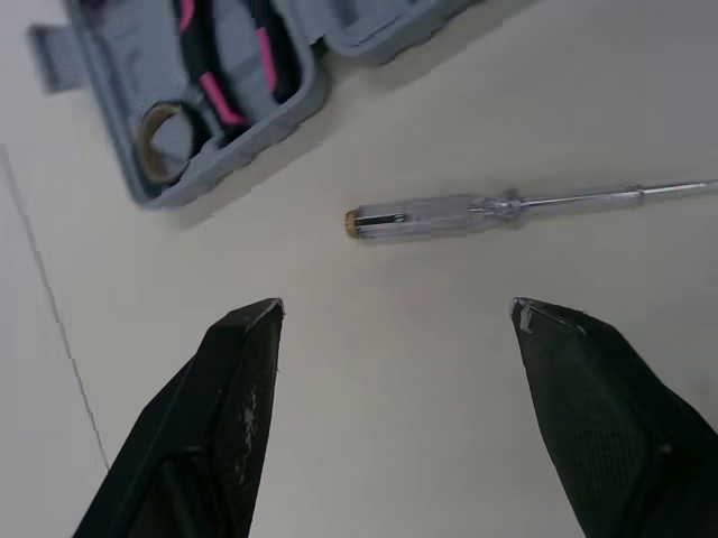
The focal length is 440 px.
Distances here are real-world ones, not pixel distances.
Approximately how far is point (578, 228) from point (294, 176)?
119mm

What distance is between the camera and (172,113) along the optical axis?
8.60 inches

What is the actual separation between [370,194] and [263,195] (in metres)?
0.056

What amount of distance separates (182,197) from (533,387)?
7.41 inches

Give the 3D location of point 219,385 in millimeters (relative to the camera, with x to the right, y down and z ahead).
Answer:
(-20, 16, 63)

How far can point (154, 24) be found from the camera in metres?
0.225

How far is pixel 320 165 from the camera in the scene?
0.638 ft

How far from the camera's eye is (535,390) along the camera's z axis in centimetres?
9.3

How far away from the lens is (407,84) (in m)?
0.175

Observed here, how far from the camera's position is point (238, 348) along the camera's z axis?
0.069 meters

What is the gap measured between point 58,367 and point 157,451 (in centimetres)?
30.1

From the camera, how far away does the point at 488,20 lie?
6.26 inches

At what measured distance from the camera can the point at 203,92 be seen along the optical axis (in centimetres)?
20.1

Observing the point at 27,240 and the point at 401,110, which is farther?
the point at 27,240

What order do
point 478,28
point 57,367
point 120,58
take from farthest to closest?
point 57,367
point 120,58
point 478,28

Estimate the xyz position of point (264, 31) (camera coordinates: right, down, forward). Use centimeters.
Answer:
(-4.0, -10.0, 18.3)

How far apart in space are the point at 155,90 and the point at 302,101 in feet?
0.327

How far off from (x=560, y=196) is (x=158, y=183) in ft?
0.608

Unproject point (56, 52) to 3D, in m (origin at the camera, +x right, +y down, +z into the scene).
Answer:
(-0.159, -0.114, 0.228)

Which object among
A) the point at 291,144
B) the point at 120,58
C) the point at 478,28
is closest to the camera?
the point at 478,28

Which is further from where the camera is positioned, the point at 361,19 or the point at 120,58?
the point at 120,58

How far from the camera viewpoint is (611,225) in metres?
0.150

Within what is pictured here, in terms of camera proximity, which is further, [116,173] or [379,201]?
[116,173]
